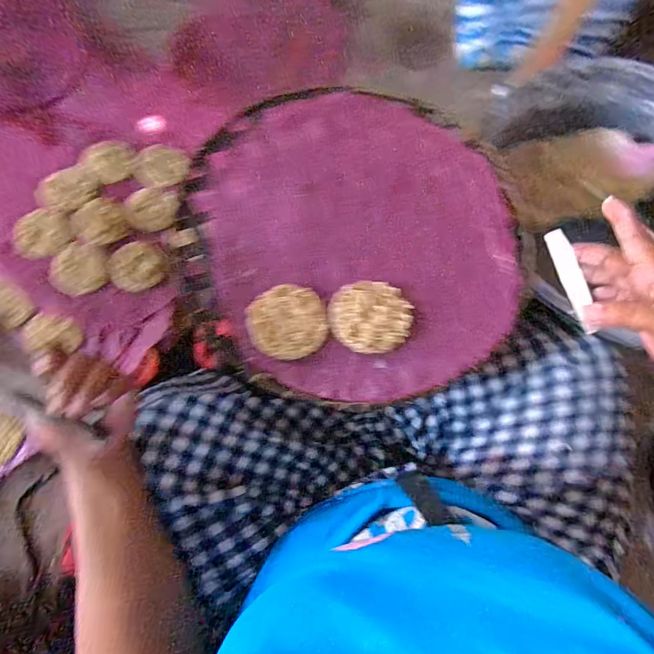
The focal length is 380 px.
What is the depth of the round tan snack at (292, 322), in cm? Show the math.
Opposite edges: (245, 324), (329, 324)
Real size ~ 8.4 cm
Size in the image = 329 - 245 = 84 px
Depth = focal length * real size / size in the image = 380 * 8.4 / 84 = 38.0 cm
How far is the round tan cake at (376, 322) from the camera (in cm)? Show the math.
Opposite edges: (327, 317), (413, 317)
Real size ~ 8.8 cm
Size in the image = 413 - 327 = 86 px
Depth = focal length * real size / size in the image = 380 * 8.8 / 86 = 38.9 cm
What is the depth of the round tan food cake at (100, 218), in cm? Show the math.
Opposite edges: (76, 235), (123, 211)
Real size ~ 8.3 cm
Size in the image = sqrt((123 - 76)**2 + (235 - 211)**2) = 53 px
Depth = focal length * real size / size in the image = 380 * 8.3 / 53 = 59.5 cm
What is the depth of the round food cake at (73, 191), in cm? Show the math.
Opposite edges: (42, 206), (92, 174)
Real size ~ 9.5 cm
Size in the image = sqrt((92 - 42)**2 + (206 - 174)**2) = 59 px
Depth = focal length * real size / size in the image = 380 * 9.5 / 59 = 61.2 cm
